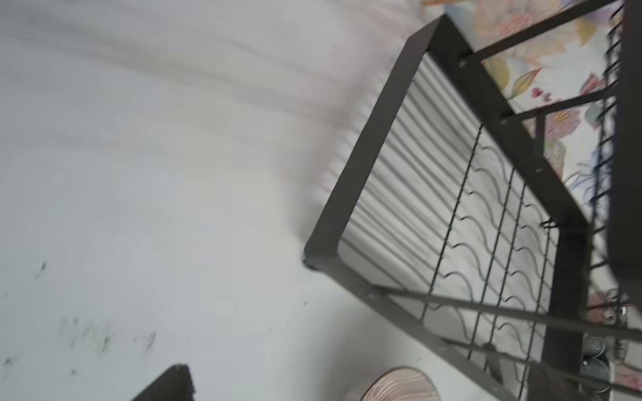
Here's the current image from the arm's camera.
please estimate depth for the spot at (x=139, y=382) 247 mm
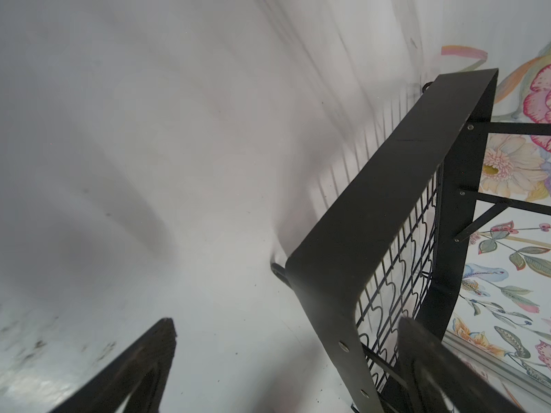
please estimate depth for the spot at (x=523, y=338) 567 mm
